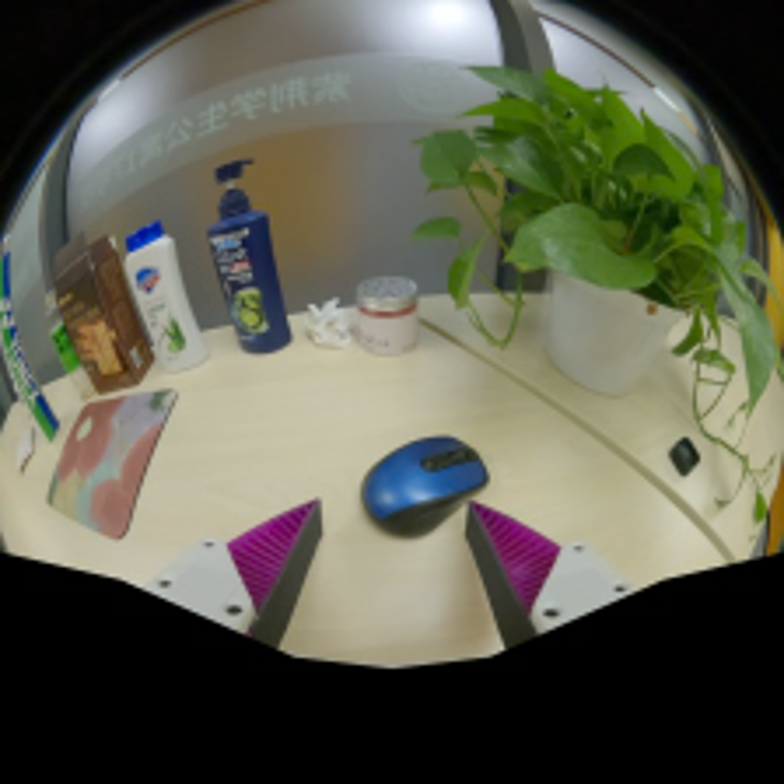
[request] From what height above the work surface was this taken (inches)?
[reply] 8.1in
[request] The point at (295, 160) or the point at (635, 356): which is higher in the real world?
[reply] the point at (295, 160)
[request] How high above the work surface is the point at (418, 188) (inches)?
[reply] 6.4in
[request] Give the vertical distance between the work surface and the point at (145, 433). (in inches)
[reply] 0.0in
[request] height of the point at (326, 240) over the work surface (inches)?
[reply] 3.2in
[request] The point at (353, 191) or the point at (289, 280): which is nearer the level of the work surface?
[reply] the point at (289, 280)
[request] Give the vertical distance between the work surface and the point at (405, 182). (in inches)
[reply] 6.9in
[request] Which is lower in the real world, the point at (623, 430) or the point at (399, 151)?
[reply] the point at (623, 430)
